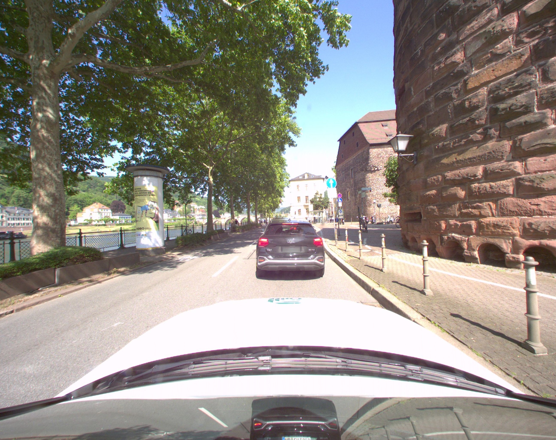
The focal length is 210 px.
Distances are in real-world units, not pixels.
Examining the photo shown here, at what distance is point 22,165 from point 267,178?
22215 mm

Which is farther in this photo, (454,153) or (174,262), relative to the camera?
(174,262)

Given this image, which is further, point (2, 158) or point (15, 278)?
point (2, 158)

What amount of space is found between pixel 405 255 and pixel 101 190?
74.5ft

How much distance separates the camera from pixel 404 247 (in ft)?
26.0

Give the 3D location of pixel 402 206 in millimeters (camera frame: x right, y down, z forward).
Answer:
(4457, -453, 7706)

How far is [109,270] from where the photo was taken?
22.8 ft

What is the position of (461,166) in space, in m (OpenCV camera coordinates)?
(4.55, -1.31, 5.26)

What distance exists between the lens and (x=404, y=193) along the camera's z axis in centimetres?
740

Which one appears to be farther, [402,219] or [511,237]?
[402,219]

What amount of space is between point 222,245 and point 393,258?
10.1 meters

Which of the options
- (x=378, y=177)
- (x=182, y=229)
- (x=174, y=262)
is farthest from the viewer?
(x=378, y=177)

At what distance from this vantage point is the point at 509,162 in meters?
4.49

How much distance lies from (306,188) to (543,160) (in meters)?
65.3

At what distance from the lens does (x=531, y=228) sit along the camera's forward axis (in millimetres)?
4253

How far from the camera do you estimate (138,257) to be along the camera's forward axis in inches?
328

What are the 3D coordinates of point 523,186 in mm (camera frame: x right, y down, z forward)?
(5007, -664, 4308)

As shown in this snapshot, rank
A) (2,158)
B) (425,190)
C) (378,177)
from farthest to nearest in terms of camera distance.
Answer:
(378,177), (2,158), (425,190)

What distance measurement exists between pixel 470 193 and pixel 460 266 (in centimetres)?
175

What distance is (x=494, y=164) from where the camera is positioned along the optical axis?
4.69 meters

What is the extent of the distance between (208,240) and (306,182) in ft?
182

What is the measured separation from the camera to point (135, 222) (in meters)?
9.99

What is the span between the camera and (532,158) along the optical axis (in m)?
4.25
